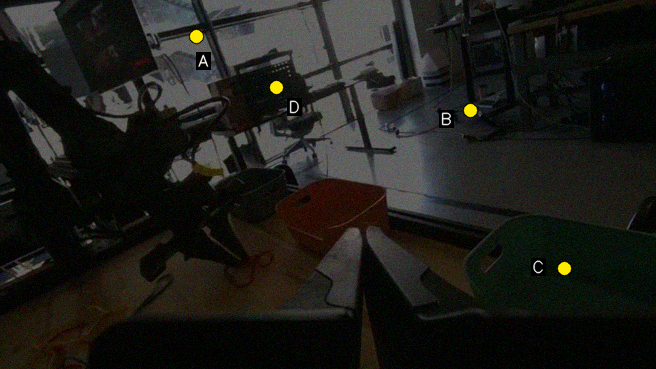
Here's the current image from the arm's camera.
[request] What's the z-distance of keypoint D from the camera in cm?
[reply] It's 242cm away.
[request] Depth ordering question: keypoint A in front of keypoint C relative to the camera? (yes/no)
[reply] no
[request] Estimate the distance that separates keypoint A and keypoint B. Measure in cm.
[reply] Around 300cm, point to point.
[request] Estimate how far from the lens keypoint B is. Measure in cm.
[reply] Depth: 356cm.
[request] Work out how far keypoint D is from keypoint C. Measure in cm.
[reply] It comes to 237cm.
